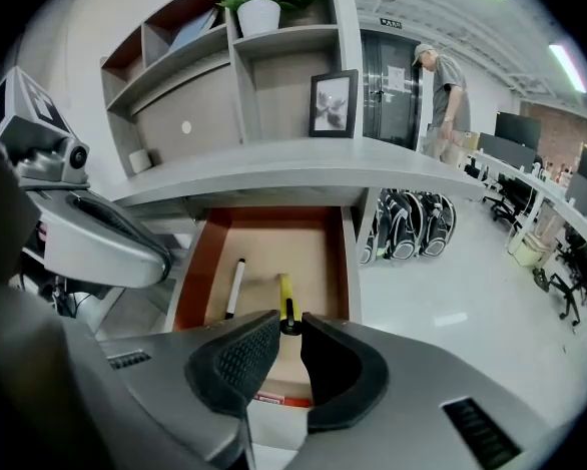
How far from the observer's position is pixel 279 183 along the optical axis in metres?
0.087

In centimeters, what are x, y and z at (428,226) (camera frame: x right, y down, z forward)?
(82.3, -4.9, 74.7)

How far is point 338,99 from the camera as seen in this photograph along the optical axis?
0.834 ft

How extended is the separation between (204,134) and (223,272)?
54.2 cm

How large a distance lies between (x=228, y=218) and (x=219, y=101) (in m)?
0.464

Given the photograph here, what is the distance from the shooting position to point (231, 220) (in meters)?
0.246

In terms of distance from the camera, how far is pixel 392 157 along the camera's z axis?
0.356 ft

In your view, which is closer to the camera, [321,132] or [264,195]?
[264,195]

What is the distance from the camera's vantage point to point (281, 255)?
0.684 feet

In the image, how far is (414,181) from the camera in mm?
74

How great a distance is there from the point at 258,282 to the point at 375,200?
0.543ft

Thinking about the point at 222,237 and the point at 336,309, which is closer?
the point at 336,309

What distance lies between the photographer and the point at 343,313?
0.139 m

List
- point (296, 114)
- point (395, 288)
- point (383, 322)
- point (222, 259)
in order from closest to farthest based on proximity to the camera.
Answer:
point (222, 259), point (296, 114), point (383, 322), point (395, 288)

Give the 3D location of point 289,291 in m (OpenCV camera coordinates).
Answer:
(-0.003, 0.049, 0.128)

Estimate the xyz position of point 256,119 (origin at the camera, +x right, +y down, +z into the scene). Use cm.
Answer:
(-11.0, -34.9, 38.7)

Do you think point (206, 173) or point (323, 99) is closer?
point (206, 173)

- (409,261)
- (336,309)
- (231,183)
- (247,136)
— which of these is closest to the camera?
(231,183)

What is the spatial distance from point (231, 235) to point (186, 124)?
55.5 centimetres

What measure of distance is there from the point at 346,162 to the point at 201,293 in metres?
0.211

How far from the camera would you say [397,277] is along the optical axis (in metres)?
0.776

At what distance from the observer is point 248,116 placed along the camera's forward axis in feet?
1.101

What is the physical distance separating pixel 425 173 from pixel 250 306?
0.700 ft
